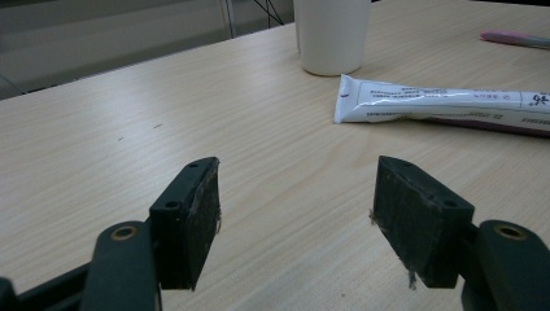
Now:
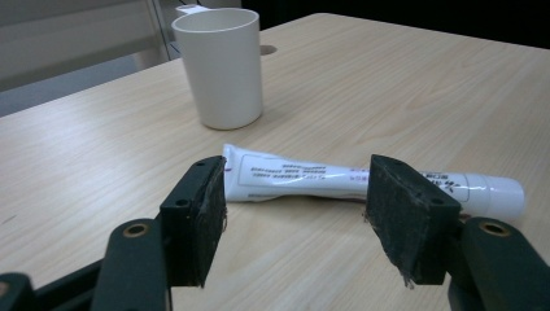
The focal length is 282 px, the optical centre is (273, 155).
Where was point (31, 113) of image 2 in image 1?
[153, 63]
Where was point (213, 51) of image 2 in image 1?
out of view
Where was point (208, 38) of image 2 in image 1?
out of view
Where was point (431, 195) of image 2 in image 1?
on the gripper
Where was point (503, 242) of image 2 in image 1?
on the gripper
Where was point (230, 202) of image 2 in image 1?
[346, 123]
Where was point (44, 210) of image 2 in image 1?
[184, 121]
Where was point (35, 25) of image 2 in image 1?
[128, 16]
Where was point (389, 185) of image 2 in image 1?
on the gripper
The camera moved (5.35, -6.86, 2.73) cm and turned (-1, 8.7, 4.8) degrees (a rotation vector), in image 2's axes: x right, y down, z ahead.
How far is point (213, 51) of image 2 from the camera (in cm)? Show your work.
In image 1: out of view, so can't triangulate
Estimated depth ≈ 22.6 cm
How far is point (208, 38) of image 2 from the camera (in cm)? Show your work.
In image 1: out of view, so can't triangulate
Estimated depth ≈ 21.9 cm
